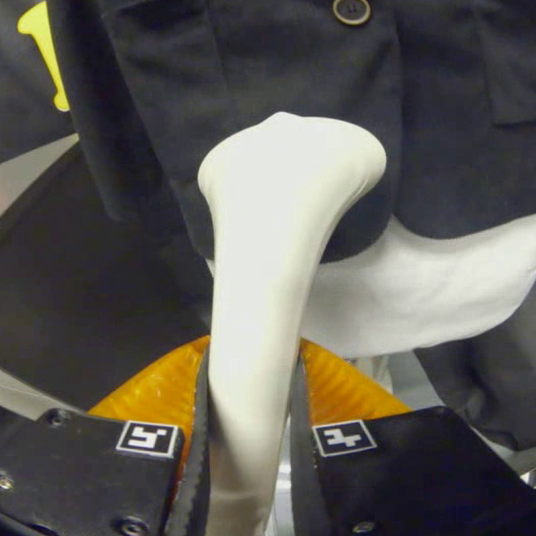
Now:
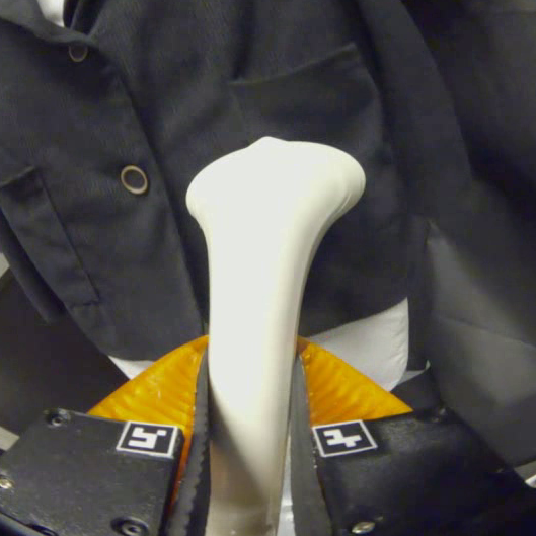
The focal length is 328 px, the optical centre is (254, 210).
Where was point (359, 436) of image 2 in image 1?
on the gripper
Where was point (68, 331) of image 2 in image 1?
[127, 236]
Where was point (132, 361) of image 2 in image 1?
hidden
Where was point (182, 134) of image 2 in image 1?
out of view
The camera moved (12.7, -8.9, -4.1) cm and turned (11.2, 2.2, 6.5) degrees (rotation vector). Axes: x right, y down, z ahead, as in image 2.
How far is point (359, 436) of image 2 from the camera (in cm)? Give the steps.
In image 1: it moves with the camera, so can't triangulate
Depth: about 5.9 cm
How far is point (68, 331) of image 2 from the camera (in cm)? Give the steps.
In image 1: (127, 236)
Lens distortion: too large to triangulate
Depth: about 43.7 cm
